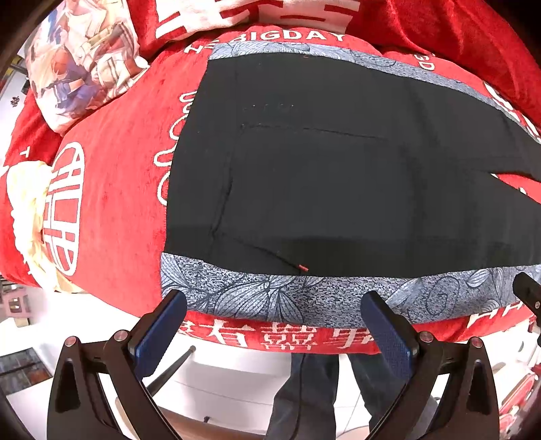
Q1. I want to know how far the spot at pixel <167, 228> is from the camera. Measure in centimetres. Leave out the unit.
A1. 19.9

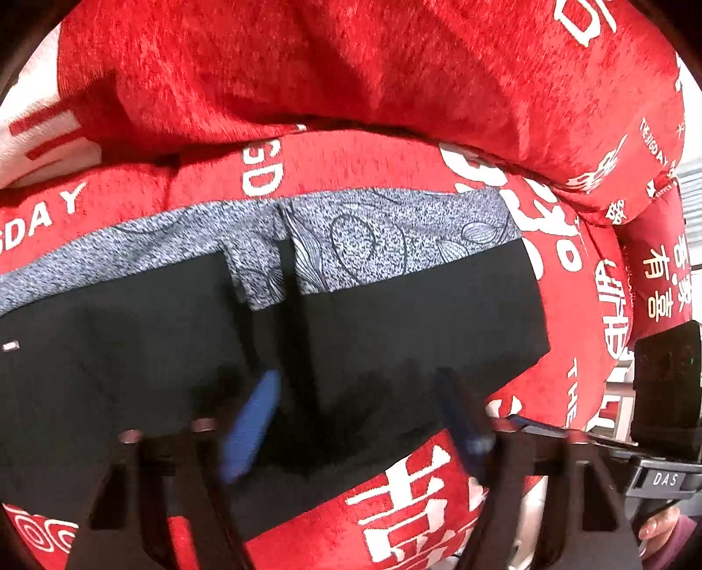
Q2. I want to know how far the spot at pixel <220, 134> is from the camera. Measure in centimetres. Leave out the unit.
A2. 16.4

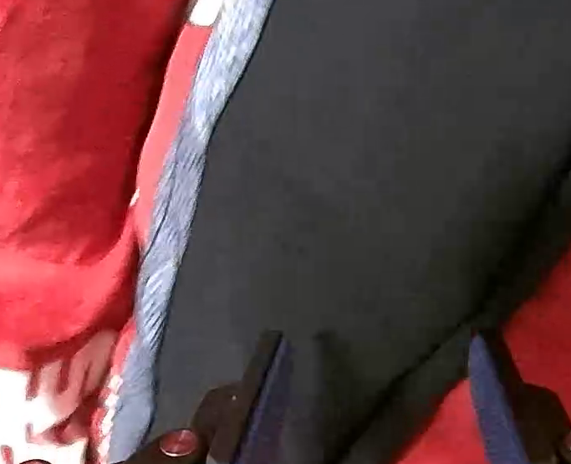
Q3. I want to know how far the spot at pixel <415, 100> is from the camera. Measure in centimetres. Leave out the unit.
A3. 12.9

